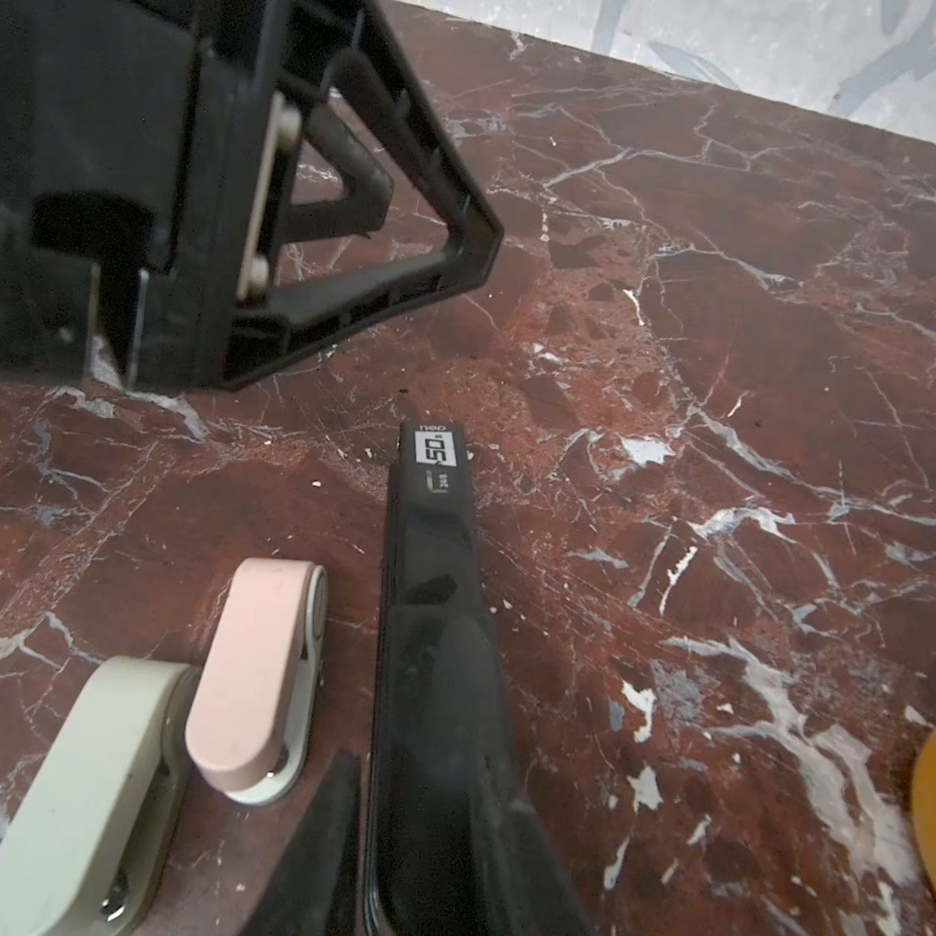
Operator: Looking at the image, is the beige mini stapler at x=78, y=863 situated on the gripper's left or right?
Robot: left
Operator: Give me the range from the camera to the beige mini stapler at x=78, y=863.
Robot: 4.6 in
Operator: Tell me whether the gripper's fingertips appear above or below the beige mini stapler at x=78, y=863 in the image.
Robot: above
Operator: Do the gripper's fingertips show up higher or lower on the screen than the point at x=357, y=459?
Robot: lower
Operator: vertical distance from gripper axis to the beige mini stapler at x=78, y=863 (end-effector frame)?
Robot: down by 1.5 in
